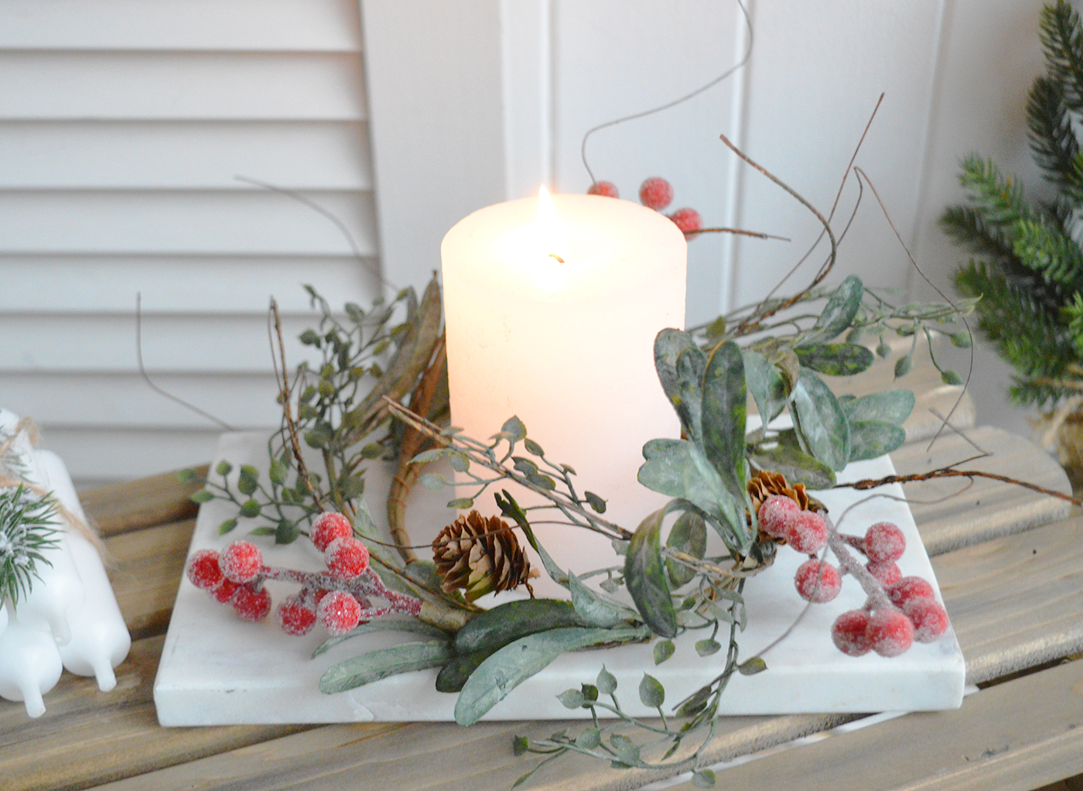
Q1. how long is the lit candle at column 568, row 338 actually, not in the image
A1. 0.109 m

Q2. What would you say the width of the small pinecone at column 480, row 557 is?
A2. 0.031 m

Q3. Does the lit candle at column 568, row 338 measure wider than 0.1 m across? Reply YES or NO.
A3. NO

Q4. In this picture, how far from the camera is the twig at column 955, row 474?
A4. 0.415 m

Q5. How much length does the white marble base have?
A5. 0.236 m

